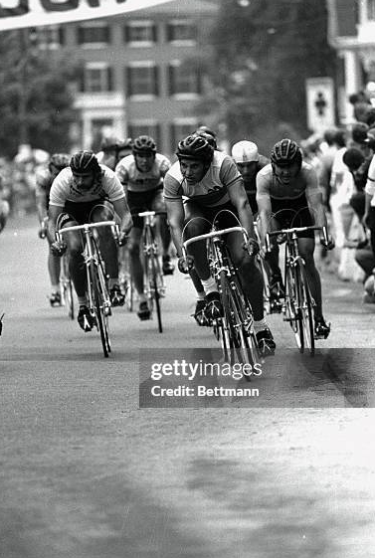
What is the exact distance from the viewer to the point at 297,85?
46.0 metres

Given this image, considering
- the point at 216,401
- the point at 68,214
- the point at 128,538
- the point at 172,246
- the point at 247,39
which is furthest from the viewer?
the point at 247,39

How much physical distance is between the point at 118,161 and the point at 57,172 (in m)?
0.90

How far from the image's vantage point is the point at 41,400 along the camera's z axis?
10.3 meters

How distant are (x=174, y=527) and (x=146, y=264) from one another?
8360 mm

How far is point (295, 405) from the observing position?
9909mm

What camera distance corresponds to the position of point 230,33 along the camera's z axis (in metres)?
59.2

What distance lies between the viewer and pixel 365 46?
31750 mm

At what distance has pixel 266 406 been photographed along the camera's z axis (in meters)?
9.91

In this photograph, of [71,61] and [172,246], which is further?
[71,61]

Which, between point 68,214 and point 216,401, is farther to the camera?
point 68,214

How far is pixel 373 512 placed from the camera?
7.10m

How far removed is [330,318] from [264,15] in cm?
3387

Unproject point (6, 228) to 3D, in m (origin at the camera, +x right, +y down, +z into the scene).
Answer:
(-4.77, -1.34, 42.15)

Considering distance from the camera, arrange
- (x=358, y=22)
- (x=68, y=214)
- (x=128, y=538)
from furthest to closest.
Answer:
(x=358, y=22), (x=68, y=214), (x=128, y=538)

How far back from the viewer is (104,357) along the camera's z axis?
41.7 ft

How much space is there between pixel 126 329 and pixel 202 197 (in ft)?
12.6

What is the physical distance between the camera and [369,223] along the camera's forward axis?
14776mm

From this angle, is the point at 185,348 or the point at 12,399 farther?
the point at 185,348

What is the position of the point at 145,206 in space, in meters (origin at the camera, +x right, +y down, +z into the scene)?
(-0.40, -0.69, 15.30)

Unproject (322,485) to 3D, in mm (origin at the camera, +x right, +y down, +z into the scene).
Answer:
(636, 972, 7518)

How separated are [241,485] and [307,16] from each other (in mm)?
35844

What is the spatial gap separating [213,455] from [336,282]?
11.8 meters
